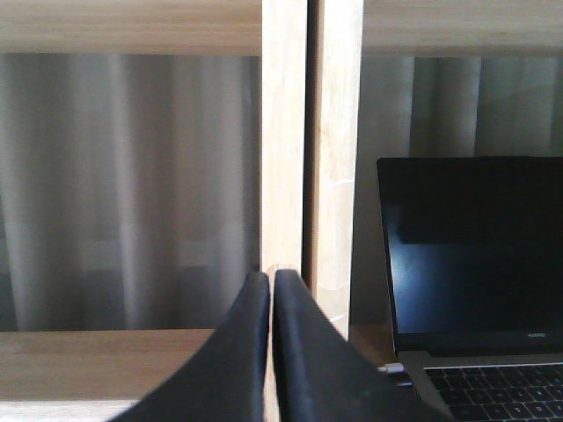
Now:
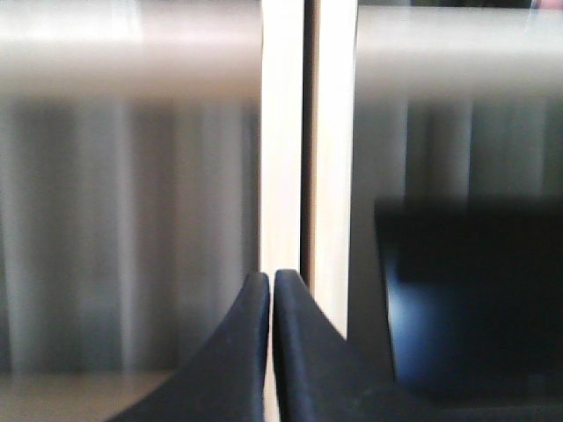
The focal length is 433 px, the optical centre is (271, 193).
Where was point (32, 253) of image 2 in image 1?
[31, 212]
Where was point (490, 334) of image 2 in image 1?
[492, 289]
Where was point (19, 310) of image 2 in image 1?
[21, 268]
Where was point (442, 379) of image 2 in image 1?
[442, 333]
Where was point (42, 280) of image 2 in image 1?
[42, 238]
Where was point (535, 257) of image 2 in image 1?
[540, 212]
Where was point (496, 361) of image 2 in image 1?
[497, 316]
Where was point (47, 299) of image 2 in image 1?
[48, 257]
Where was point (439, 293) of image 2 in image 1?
[441, 249]
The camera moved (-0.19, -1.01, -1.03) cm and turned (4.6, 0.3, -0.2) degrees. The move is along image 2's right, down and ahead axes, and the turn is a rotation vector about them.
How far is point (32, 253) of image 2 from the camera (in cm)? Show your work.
Match in image 1: (31, 212)
Lens distortion: small
With the camera's turn undone = (31, 212) rotated by (-4.6, -0.3, 0.2) degrees = (26, 246)
Parallax in y = 246 - 253 = -7 px, too small to triangulate
Depth by eye ≈ 54.3 cm
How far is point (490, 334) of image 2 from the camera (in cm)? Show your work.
Match in image 1: (492, 289)
Lens distortion: small
With the camera's turn undone = (492, 289) rotated by (-4.6, -0.3, 0.2) degrees = (493, 327)
Parallax in y = 327 - 334 = -7 px, too small to triangulate
Depth by eye ≈ 46.1 cm
